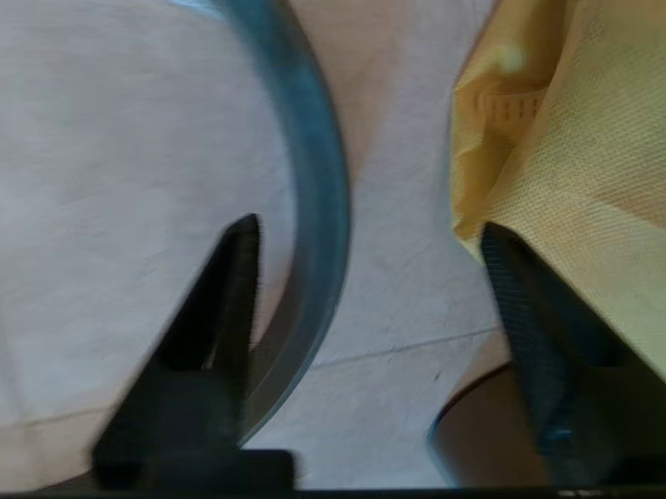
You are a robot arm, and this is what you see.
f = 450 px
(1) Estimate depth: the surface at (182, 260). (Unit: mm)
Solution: about 155 millimetres
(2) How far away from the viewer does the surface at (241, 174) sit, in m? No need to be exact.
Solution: about 0.14 metres
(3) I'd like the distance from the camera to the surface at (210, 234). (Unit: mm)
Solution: about 152 millimetres
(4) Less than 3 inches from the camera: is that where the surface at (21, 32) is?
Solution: no
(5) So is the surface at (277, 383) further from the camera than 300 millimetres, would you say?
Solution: no
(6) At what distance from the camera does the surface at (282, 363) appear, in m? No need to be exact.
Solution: about 0.17 metres
